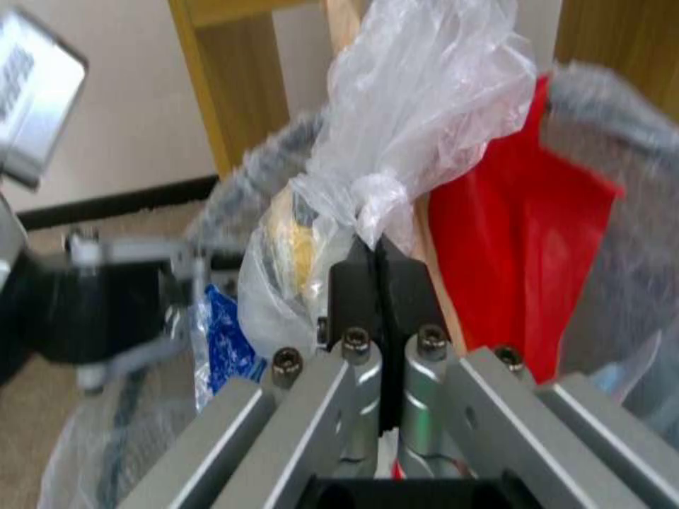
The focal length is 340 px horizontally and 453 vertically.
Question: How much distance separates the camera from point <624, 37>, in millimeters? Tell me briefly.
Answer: 513 mm, roughly.

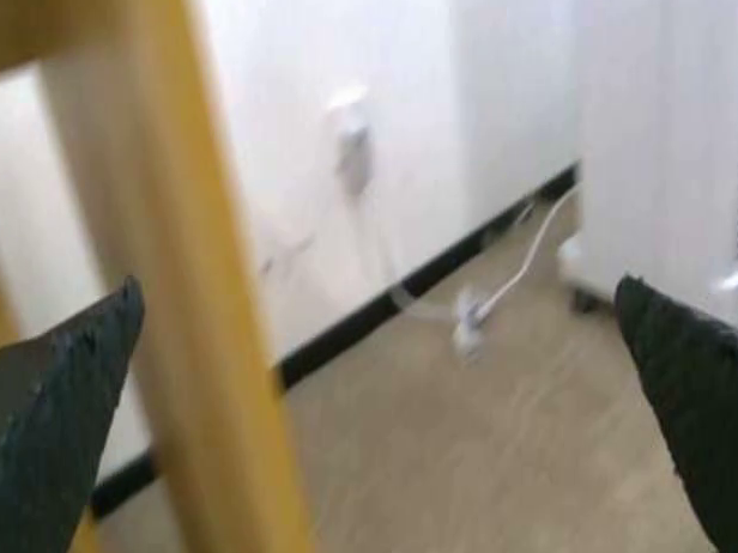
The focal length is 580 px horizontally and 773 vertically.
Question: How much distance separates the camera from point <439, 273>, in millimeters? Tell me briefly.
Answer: 1352 mm, roughly.

